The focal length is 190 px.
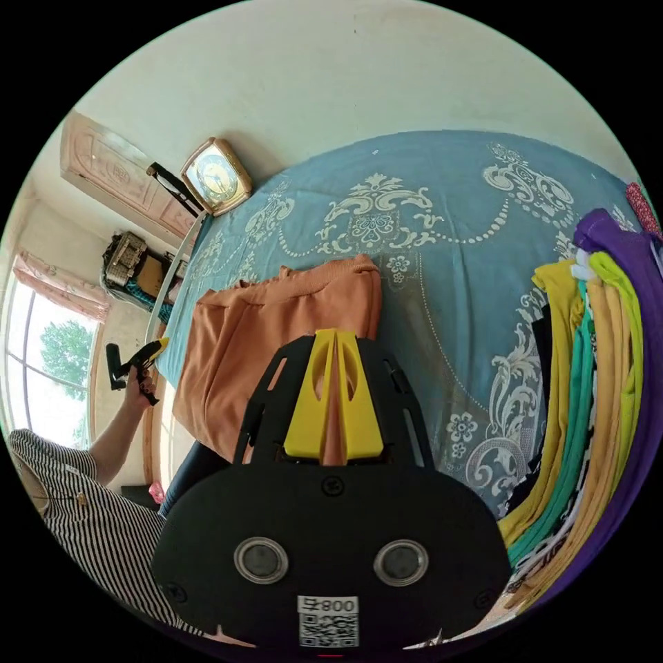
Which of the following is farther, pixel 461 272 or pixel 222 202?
pixel 222 202

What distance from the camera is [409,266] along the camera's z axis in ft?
1.12

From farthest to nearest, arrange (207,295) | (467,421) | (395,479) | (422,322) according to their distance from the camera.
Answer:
(207,295) → (422,322) → (467,421) → (395,479)

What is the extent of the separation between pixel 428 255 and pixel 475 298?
4.85 inches

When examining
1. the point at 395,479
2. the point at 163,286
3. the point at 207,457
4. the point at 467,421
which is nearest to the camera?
the point at 395,479

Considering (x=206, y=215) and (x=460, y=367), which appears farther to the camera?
(x=206, y=215)

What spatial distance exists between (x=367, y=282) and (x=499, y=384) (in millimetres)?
264

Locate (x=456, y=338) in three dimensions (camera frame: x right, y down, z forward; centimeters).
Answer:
(19.0, 0.2, 26.9)

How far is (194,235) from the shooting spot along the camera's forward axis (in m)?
1.00

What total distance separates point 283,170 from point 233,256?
55.0cm

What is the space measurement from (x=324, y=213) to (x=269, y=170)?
0.66 m

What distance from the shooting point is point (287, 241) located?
0.55 metres

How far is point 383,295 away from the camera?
13.76 inches

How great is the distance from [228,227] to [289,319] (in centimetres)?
83.7

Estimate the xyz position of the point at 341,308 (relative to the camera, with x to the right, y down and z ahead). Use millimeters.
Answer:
(12, -49, 335)

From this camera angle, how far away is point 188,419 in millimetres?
407

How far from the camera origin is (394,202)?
40.3cm

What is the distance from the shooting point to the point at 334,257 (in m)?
0.43

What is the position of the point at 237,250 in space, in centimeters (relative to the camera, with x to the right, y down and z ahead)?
(-40.1, -35.7, 70.3)

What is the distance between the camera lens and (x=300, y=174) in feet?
2.16

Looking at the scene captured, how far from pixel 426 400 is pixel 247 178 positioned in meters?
1.23

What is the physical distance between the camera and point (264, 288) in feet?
1.55

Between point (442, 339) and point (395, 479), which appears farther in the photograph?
point (442, 339)
